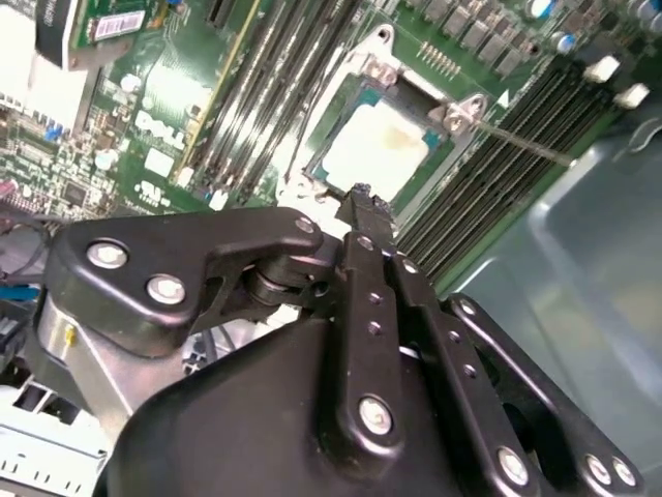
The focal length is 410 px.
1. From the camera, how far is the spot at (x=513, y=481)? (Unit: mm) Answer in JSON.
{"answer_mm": 62}
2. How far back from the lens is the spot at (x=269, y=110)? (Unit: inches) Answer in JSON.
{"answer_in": 7.9}
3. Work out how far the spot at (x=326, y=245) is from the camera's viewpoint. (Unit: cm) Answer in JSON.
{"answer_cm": 12.0}
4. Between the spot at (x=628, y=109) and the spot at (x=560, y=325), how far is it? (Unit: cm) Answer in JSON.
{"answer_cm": 10.9}
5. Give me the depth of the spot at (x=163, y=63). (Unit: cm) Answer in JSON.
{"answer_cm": 19.4}
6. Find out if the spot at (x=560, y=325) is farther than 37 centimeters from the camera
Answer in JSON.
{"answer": false}
